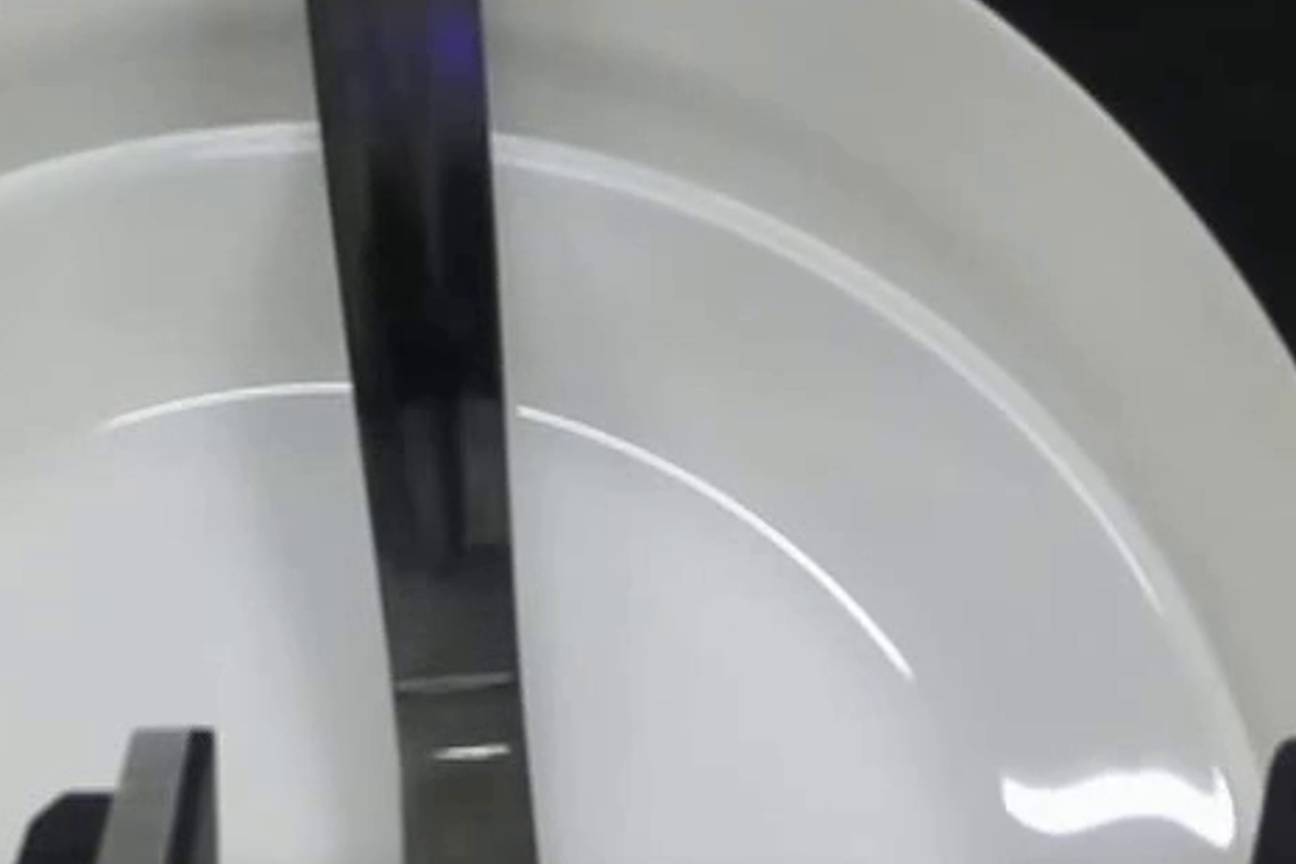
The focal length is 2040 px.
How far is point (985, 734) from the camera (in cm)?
21.1
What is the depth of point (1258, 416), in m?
0.20
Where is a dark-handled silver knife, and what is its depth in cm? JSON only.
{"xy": [425, 257], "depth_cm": 18.6}
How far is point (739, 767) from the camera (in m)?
0.22
